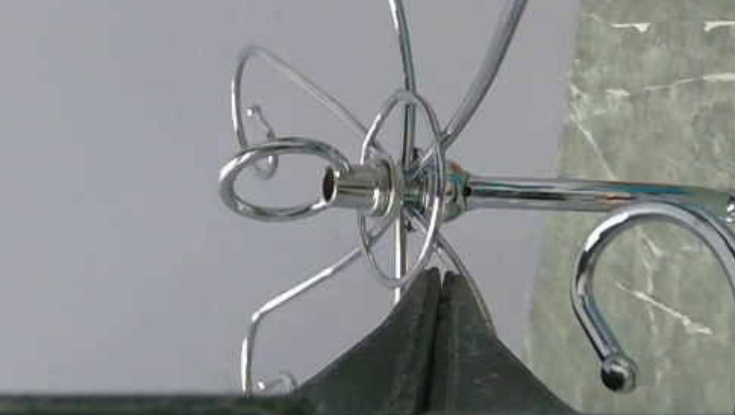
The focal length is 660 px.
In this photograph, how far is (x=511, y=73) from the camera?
0.61m

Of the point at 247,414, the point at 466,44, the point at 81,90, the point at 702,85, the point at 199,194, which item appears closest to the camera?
the point at 247,414

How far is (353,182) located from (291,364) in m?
0.44

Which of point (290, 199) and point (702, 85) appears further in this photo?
point (290, 199)

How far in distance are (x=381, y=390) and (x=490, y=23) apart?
0.56 metres

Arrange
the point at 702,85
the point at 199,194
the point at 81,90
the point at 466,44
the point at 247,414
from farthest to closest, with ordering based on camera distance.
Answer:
the point at 466,44 → the point at 199,194 → the point at 81,90 → the point at 702,85 → the point at 247,414

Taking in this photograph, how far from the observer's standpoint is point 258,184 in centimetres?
56.1

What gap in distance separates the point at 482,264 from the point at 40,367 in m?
0.38

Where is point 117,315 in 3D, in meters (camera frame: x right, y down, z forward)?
(-0.193, 0.085, 0.548)

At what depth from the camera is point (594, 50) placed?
23.03 inches

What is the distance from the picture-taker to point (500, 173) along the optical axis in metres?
0.62

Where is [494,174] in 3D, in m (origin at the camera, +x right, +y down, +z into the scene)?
(0.124, -0.032, 0.623)

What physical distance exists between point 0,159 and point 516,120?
0.42 m

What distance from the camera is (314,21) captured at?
54.4 centimetres

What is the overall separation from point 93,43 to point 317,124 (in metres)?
0.17

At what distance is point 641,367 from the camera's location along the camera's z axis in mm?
512

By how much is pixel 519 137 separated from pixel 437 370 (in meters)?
0.56

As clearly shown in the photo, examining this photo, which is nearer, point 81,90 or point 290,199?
point 81,90

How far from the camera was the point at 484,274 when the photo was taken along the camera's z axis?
0.65 metres

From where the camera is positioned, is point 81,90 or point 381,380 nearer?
point 381,380

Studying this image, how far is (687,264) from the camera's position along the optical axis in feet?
1.55

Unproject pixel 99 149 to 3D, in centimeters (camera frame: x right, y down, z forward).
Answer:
(-19.4, -4.3, 51.8)

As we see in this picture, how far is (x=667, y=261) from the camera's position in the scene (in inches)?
19.35
